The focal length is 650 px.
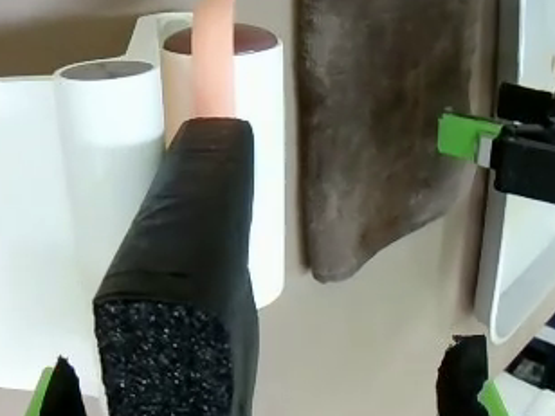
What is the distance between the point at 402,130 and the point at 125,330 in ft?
1.013

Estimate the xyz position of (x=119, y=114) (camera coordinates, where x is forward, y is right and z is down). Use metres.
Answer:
(0.144, -0.036, -0.021)

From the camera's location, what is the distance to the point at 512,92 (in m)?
0.411

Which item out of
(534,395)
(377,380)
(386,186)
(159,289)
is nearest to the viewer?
(159,289)

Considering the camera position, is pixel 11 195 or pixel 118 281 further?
pixel 11 195

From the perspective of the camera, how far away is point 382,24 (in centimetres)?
33.9

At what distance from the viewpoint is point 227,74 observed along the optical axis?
0.187m

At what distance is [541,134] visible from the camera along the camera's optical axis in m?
0.326

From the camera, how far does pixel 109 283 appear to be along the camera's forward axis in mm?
97

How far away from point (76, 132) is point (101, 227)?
0.98 inches

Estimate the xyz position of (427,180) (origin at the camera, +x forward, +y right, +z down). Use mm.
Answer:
(415, 97, -16)

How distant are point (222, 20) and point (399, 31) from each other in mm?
187

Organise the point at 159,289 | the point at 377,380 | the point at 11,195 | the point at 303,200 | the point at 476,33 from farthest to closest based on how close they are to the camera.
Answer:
the point at 377,380
the point at 476,33
the point at 303,200
the point at 11,195
the point at 159,289

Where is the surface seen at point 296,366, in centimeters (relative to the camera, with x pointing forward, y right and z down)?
(38.6, 1.2, 9.5)

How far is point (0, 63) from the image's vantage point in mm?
205

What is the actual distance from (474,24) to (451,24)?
34 millimetres

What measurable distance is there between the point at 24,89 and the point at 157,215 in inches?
2.58

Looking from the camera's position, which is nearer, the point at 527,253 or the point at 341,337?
the point at 341,337

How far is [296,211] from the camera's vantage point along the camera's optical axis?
344 millimetres

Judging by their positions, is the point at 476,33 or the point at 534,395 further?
the point at 534,395

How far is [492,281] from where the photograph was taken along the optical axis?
1.704 ft

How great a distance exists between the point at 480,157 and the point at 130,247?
27.4cm

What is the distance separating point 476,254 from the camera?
0.535m
